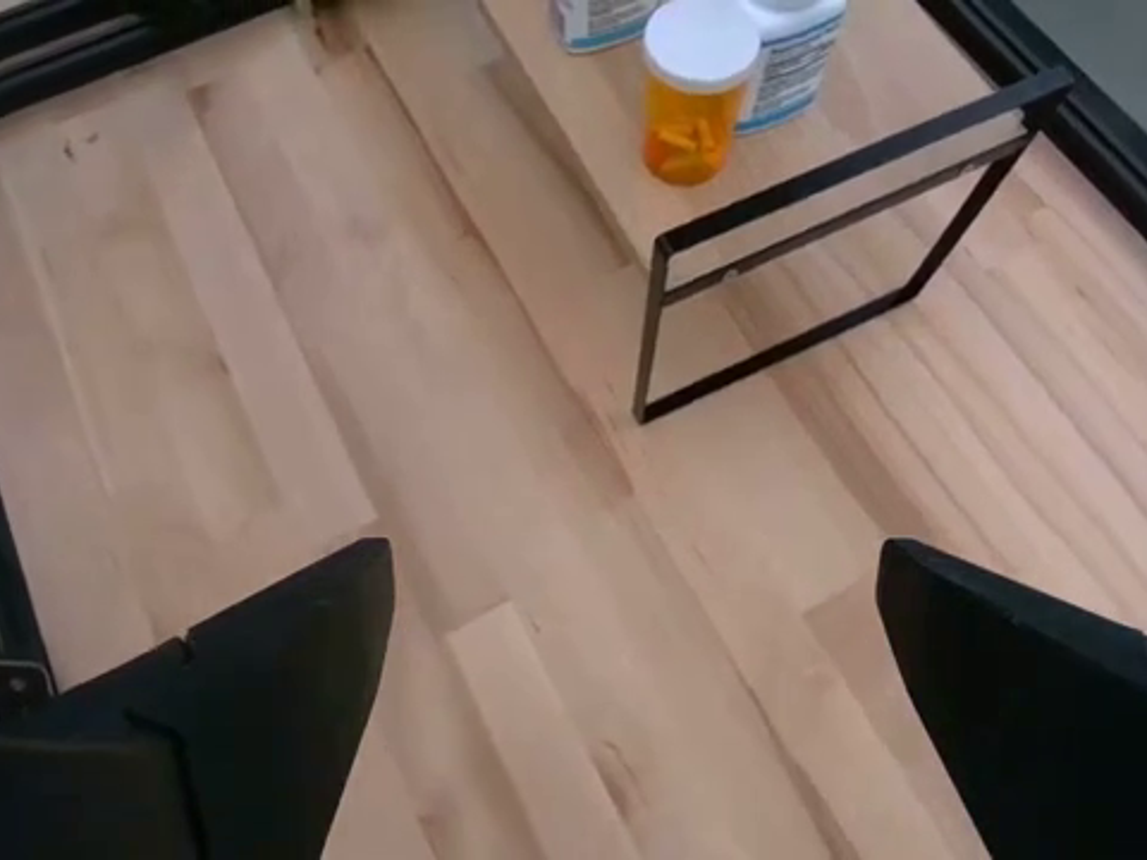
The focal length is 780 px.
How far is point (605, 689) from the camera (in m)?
0.42
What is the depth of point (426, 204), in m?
0.53
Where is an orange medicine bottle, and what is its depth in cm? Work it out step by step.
Location: (708, 58)
Opposite edges: (646, 93), (744, 93)
Size in pixels = 744 - 646 = 98 px
True size ≈ 3.9 cm
Depth = focal length * true size / size in pixels = 780 * 3.9 / 98 = 31.0 cm
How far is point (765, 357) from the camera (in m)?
0.49
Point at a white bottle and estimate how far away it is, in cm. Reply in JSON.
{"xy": [787, 75], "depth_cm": 33.6}
